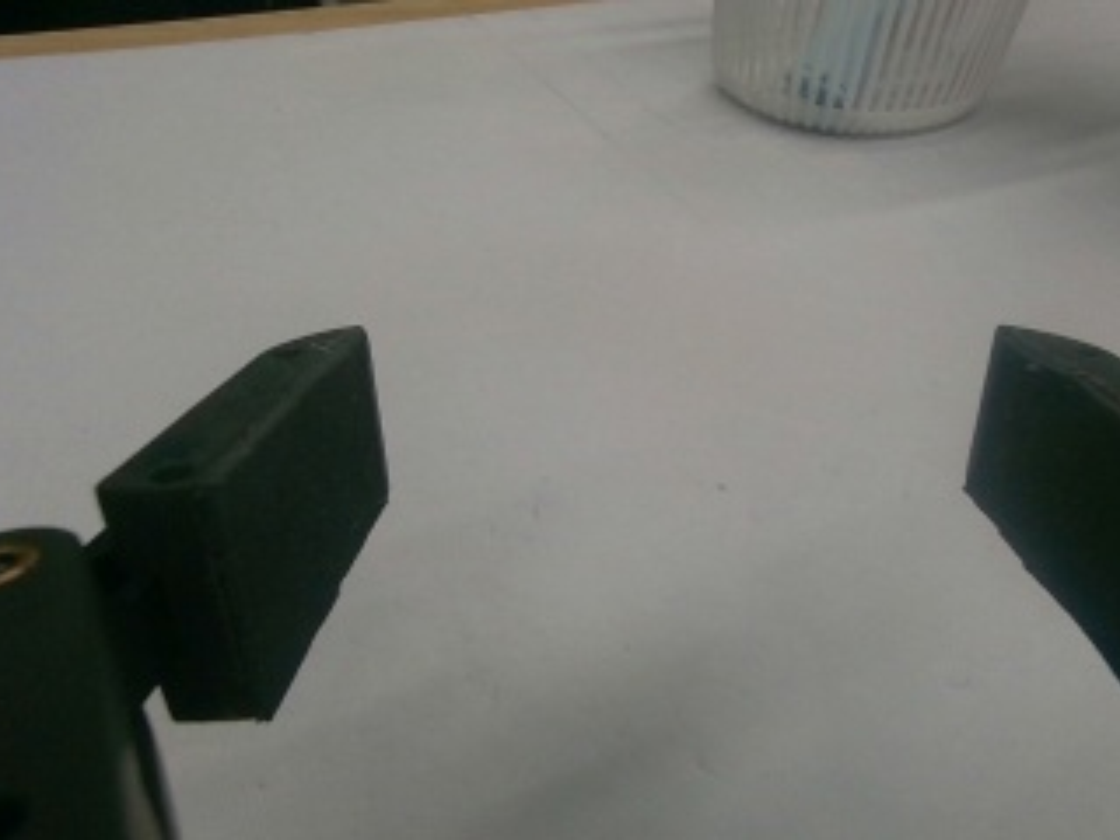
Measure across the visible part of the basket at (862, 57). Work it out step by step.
Real span: about 11.9 cm
Edge pixels: (712, 68), (999, 68)
Apparent span = 999 - 712 = 287 px
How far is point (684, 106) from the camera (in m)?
0.323
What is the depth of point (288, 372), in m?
0.087
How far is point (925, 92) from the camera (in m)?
0.304
